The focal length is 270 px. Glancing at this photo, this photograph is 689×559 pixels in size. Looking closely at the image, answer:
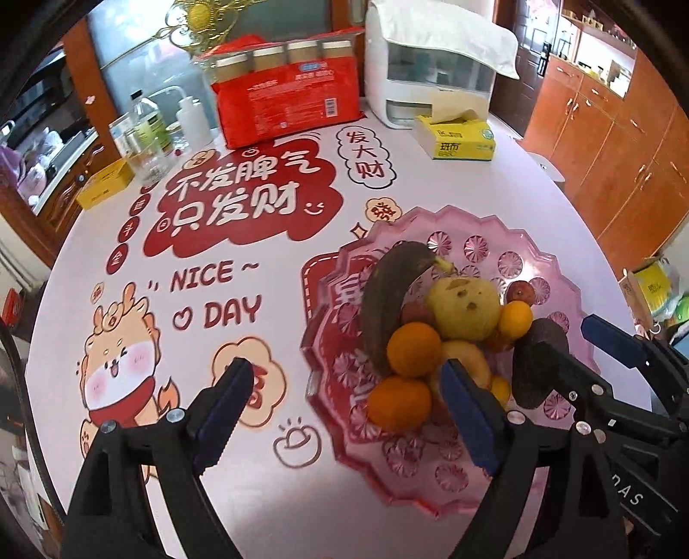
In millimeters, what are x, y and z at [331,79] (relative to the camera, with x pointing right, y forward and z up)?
(-22, 380, 400)

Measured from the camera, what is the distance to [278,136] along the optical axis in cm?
44.6

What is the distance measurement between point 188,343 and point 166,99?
22.43 inches

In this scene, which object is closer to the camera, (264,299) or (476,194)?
(264,299)

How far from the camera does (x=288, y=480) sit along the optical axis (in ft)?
0.618

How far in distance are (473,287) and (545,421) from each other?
0.146 meters

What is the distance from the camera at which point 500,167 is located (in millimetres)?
401

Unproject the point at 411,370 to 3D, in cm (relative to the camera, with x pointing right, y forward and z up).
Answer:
(4.7, 17.3, -5.4)

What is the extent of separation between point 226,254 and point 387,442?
10.94 inches

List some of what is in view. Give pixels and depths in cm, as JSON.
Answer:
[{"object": "pink scalloped plastic tray", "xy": [482, 232], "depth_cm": 24.5}, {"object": "red printed mat", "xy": [241, 202], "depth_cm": 35.9}, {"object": "white appliance", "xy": [431, 73], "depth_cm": 34.5}, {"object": "yellow pear-like fruit", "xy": [463, 308], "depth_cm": 19.0}, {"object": "dark overripe banana", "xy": [388, 293], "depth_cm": 20.7}, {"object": "dark avocado", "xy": [527, 376], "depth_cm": 17.5}]

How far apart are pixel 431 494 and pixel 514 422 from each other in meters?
0.114

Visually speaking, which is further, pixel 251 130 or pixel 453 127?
pixel 251 130

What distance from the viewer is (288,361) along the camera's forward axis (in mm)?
245

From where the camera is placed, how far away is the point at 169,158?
1.508 ft

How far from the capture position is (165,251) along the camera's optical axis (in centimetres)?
32.1

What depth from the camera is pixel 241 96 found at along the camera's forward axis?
13.74 inches

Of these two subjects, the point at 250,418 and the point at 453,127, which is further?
the point at 453,127

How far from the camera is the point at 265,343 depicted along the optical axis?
10.00 inches
